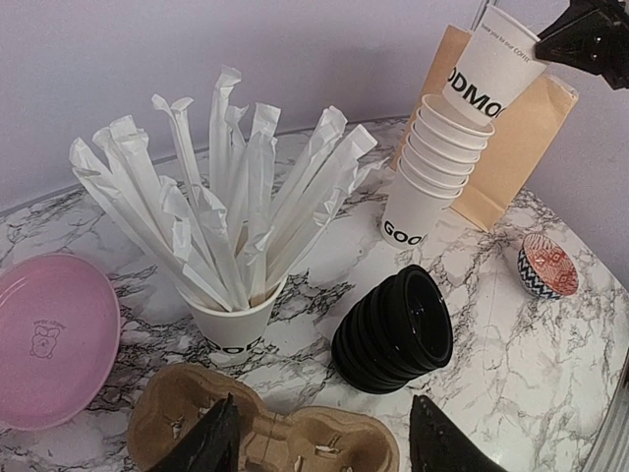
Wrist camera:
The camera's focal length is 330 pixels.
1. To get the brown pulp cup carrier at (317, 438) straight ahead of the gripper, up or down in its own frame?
Down
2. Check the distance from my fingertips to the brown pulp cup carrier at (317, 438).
Approx. 19.8 cm
